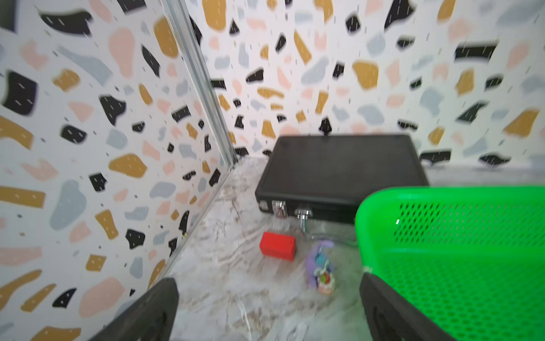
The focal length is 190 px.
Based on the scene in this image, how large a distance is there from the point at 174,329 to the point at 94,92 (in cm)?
36.0

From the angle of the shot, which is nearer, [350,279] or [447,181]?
[350,279]

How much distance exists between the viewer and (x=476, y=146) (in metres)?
0.411

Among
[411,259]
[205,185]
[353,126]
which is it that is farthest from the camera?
[205,185]

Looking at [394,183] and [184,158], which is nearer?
[394,183]

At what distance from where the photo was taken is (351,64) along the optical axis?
0.380 metres

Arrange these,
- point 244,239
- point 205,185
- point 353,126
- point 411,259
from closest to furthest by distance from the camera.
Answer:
point 411,259 < point 244,239 < point 353,126 < point 205,185

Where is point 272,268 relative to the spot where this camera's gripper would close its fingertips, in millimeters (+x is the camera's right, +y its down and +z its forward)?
(4, 102, 230)

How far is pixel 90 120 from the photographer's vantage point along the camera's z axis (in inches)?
11.41

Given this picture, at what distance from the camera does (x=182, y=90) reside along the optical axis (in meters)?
0.443

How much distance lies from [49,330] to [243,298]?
0.269 metres

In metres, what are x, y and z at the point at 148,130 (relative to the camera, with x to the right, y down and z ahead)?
(-0.241, -0.080, 0.378)

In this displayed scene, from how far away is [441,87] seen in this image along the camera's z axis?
0.364 metres

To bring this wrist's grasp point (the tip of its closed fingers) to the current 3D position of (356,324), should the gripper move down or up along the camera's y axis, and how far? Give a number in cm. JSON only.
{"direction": "down", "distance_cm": 13.4}

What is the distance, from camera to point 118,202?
1.112ft

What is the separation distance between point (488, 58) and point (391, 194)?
0.300m

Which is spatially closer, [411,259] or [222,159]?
[411,259]

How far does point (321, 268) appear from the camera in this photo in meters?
0.277

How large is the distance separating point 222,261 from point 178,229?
176mm

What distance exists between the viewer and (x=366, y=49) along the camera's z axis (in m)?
0.358

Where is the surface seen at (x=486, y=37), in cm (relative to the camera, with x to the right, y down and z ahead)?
(34.9, -20.5, 30.7)

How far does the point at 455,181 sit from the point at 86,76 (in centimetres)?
67.6

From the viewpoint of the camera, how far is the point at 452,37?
31.8cm

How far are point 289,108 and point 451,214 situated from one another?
357mm

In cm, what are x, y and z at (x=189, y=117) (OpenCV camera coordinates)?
(-19.8, -12.7, 46.9)

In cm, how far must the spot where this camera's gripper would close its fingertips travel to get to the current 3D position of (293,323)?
22.6

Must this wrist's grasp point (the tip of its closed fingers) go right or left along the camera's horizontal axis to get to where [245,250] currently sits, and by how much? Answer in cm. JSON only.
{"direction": "left", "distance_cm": 4.5}
